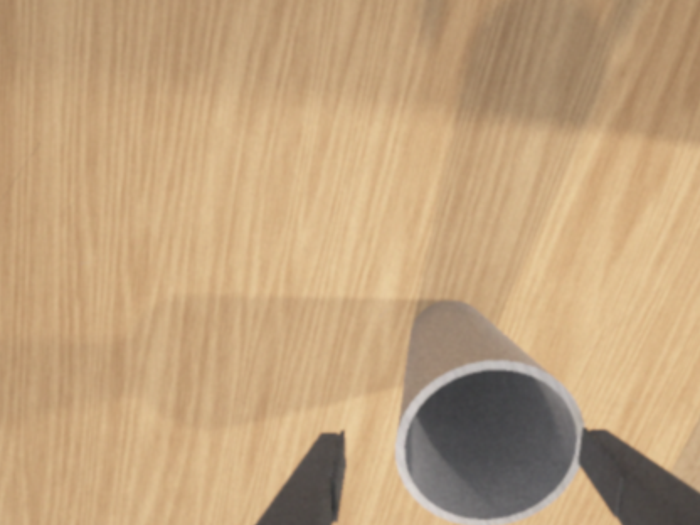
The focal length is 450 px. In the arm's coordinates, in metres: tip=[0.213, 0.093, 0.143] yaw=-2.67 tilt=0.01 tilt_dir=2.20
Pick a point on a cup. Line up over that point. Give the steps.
Cup: at (482, 421)
Spot straight below the gripper: (431, 330)
Error right in the picture: about 0.020 m
Error up in the picture: about -0.028 m
Picture right, in the arm's axes = (cos(yaw), sin(yaw)) = (cos(-2.67), sin(-2.67)) = (-0.891, -0.454)
Picture up, in the arm's axes = (-sin(yaw), cos(yaw)) = (0.454, -0.891)
Move = error right * picture right + error up * picture up = 0.020 * (-0.891, -0.454) + (-0.028) * (0.454, -0.891) = (-0.031, 0.016) m
Goal = tip + move = (0.213, 0.093) + (-0.031, 0.016) = (0.182, 0.109) m
Distance to move = sqrt((-0.031)^2 + 0.016^2) = 0.035 m
Lined up before moving (within 0.02 m)? 0.035 >= 0.02, so no
